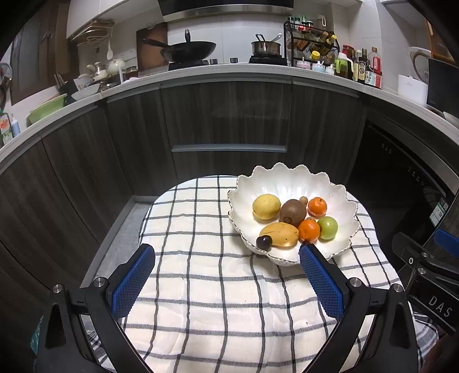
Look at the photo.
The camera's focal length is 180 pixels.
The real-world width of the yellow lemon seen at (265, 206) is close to 6.0 centimetres.
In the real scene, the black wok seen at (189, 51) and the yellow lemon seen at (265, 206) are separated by 89.8 centimetres, point to point.
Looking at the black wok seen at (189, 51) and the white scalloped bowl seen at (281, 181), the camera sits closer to the white scalloped bowl.
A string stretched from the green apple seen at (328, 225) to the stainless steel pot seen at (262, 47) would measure 94.1 centimetres.
